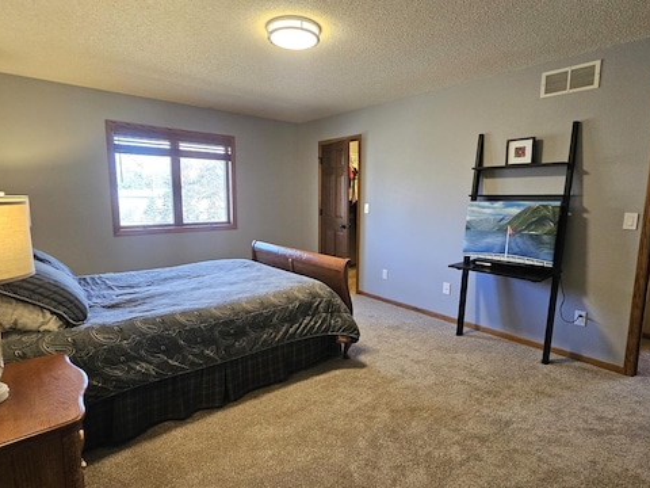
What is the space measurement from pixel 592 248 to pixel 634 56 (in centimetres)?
139

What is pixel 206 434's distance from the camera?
79.1 inches

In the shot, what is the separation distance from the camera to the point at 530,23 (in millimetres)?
2255

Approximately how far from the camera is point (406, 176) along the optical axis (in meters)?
4.01

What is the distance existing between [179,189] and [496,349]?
3920 mm

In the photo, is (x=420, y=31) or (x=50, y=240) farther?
(x=50, y=240)

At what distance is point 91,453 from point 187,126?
11.9 feet

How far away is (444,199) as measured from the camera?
366cm

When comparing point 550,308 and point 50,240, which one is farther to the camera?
point 50,240

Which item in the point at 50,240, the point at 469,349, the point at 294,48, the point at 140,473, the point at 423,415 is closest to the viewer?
the point at 140,473

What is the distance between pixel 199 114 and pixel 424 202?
2952 millimetres

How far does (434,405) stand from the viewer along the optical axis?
223 centimetres

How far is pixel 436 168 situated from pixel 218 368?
2.79 metres

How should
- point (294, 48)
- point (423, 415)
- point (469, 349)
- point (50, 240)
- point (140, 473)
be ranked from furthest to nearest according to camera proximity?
point (50, 240), point (469, 349), point (294, 48), point (423, 415), point (140, 473)

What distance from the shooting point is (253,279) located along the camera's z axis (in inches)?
112

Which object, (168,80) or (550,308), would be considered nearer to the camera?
(550,308)

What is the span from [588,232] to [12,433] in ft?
11.4

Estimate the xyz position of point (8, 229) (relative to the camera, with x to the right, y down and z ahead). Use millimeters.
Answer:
(-936, -42, 1115)

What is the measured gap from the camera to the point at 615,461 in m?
1.74

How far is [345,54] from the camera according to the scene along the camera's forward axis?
2.83m

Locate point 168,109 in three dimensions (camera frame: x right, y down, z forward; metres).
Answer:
(-1.82, -1.58, 4.32)

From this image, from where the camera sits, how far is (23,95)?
3540 millimetres

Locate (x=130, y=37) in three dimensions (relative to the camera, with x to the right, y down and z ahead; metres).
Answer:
(-1.36, -1.45, 2.60)
